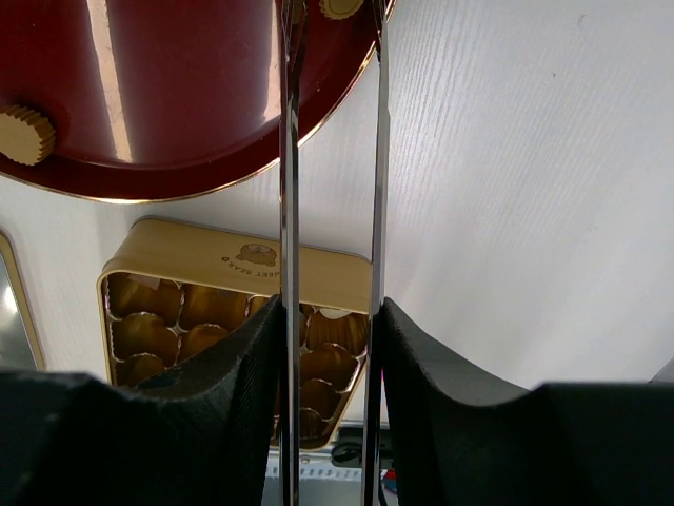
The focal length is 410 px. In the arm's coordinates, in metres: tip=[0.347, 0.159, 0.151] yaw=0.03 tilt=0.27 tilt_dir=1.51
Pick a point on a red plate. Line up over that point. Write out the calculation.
Red plate: at (158, 92)
Spot straight below the gripper: (329, 159)
Offset right in the picture ≈ -0.096 m
Offset up in the picture ≈ 0.042 m
Picture right, in the arm's axes = (cos(yaw), sin(yaw)) = (cos(0.03), sin(0.03)) = (1.000, 0.030)
Picture up, in the arm's axes = (-sin(yaw), cos(yaw)) = (-0.030, 1.000)
Move = offset right × picture right + offset up × picture up = -0.096 × (1.000, 0.030) + 0.042 × (-0.030, 1.000) = (-0.097, 0.039) m
Goal = tip + move = (0.347, 0.159) + (-0.097, 0.039) = (0.250, 0.198) m
Length of the move = √((-0.097)² + 0.039²) = 0.105 m
Lined up before moving (within 0.02 m)? 0.105 ≥ 0.02, so no
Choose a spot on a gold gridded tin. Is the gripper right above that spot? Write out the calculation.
Gold gridded tin: at (223, 271)
Spot straight below the gripper: (329, 159)
Offset right in the picture ≈ -0.066 m
Offset up in the picture ≈ -0.057 m
Picture right, in the arm's axes = (cos(yaw), sin(yaw)) = (cos(0.03), sin(0.03)) = (1.000, 0.030)
Picture up, in the arm's axes = (-sin(yaw), cos(yaw)) = (-0.030, 1.000)
Move = offset right × picture right + offset up × picture up = -0.066 × (1.000, 0.030) + (-0.057) × (-0.030, 1.000) = (-0.064, -0.059) m
Goal = tip + move = (0.347, 0.159) + (-0.064, -0.059) = (0.283, 0.100) m
Length of the move = √((-0.064)² + (-0.059)²) = 0.087 m
Lined up (within 0.02 m)? 0.087 ≥ 0.02, so no
